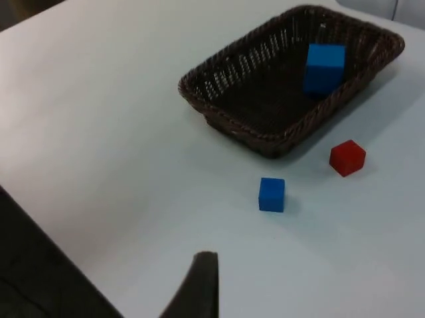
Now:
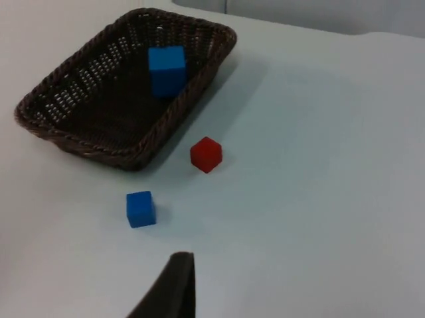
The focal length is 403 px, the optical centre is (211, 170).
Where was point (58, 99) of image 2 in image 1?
[216, 78]
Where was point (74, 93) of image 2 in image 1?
[230, 76]
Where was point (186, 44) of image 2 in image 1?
[348, 45]
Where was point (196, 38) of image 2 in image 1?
[359, 41]
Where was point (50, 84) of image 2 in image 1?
[213, 64]
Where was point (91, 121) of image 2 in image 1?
[239, 104]
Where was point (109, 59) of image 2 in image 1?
[268, 49]
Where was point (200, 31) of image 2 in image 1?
[365, 34]
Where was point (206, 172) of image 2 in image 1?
[343, 176]
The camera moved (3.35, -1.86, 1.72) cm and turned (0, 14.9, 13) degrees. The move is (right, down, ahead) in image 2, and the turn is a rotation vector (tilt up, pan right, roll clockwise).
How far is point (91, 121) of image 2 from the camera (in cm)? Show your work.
Same point in image 1: (239, 104)
Lens distortion: small
Without the rotation = (239, 104) rotated by (0, -14.9, -13) degrees = (118, 110)
Shift in x = 118 − 91 = 27 px
Pixels from centre = 118 − 211 = -93 px
Depth = (focal length × move right − pixels from centre × move ahead) / shift = (403 × 3.35 − (-93) × 1.72) / 27 = (1350.05 − (-159.96)) / 27 = 1510.01 / 27 = 55.9 cm
